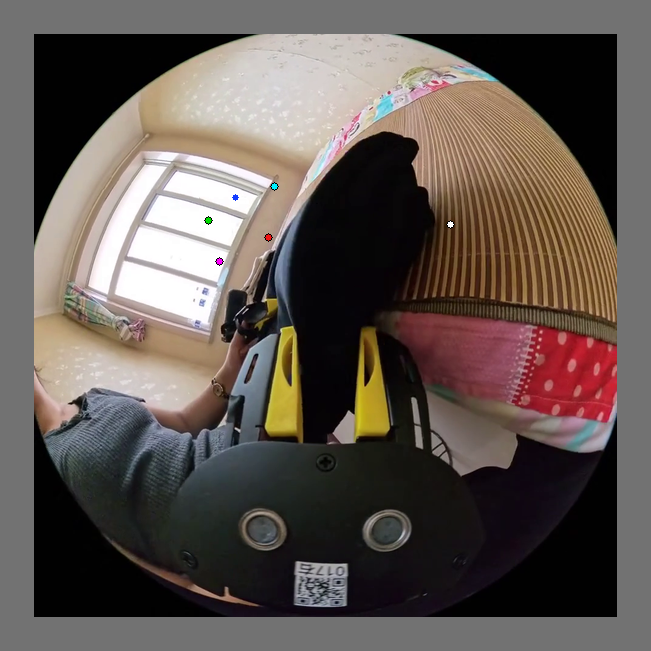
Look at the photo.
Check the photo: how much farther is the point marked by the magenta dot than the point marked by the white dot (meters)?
1.39 m
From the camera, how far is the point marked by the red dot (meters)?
1.56 m
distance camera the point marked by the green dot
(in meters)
1.36 m
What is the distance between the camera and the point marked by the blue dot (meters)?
1.45 m
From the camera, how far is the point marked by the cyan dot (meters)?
1.42 m
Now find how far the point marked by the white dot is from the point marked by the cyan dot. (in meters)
2.11 m
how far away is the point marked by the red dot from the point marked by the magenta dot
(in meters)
0.58 m
